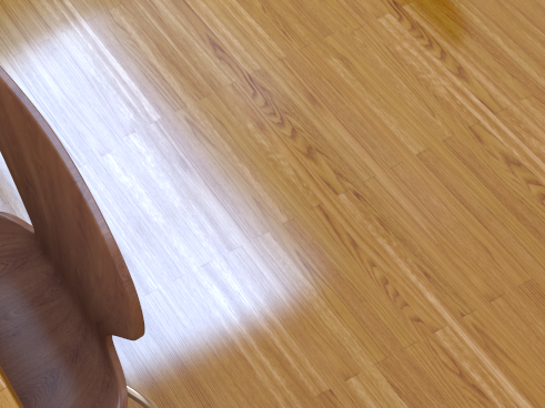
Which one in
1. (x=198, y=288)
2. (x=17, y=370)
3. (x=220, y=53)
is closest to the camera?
(x=17, y=370)

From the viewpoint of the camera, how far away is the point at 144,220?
1670mm

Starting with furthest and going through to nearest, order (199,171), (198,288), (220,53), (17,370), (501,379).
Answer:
(220,53) > (199,171) > (198,288) > (501,379) > (17,370)

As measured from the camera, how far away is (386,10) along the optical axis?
1.88 meters

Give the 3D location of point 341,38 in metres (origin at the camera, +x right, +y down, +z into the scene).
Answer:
(0.12, -0.31, 1.85)

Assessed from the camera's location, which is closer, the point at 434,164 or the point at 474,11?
the point at 434,164

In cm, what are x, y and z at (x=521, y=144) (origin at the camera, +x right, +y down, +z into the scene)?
(42, -10, 171)

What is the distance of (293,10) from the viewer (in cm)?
189

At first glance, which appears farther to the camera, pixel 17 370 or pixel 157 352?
pixel 157 352

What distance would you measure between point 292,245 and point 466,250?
0.28 metres

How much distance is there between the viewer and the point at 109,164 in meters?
1.73

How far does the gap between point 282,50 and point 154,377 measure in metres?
0.67

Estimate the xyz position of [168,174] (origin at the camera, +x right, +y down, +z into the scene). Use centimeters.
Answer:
(-18, -5, 171)

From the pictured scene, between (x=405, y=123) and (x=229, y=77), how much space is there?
1.08 feet

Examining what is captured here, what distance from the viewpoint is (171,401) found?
4.93ft

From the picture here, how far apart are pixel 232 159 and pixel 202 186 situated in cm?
7

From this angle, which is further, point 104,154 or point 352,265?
point 104,154

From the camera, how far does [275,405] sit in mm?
1494

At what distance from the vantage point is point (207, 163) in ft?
5.65

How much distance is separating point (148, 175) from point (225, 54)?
0.96 ft

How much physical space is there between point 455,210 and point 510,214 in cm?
9

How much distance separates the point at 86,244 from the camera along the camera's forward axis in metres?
0.96

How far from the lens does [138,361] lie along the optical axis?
154cm
